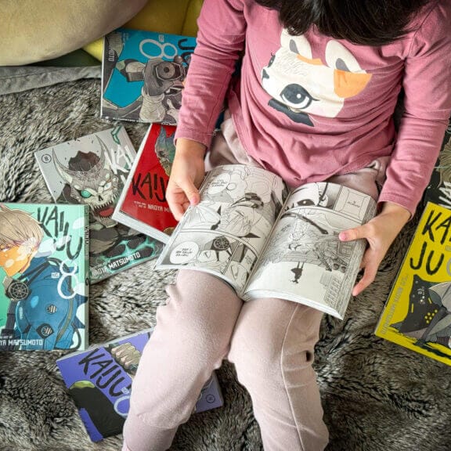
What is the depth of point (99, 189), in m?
0.939
